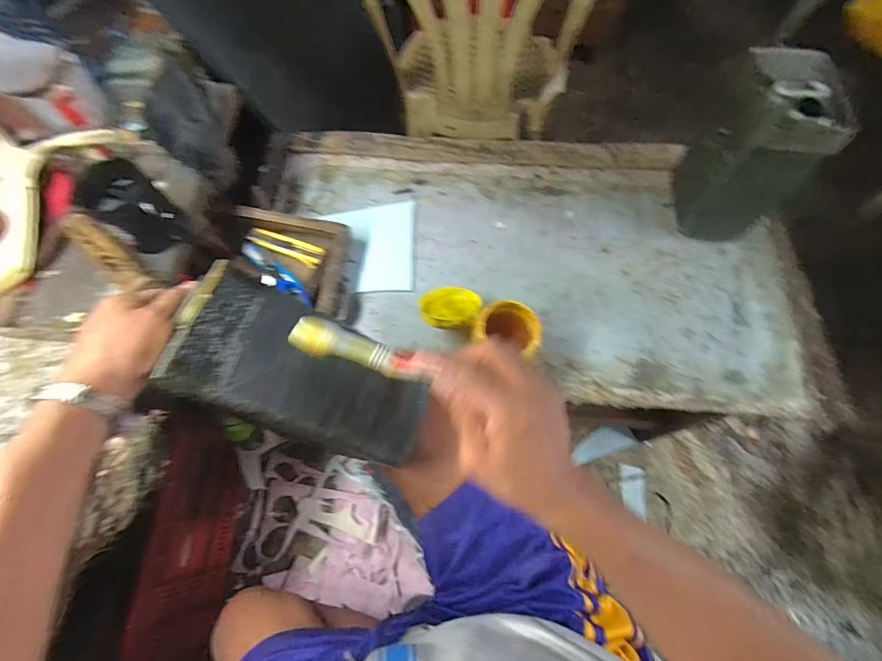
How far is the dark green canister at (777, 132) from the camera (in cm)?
65.3
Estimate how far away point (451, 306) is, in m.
0.627
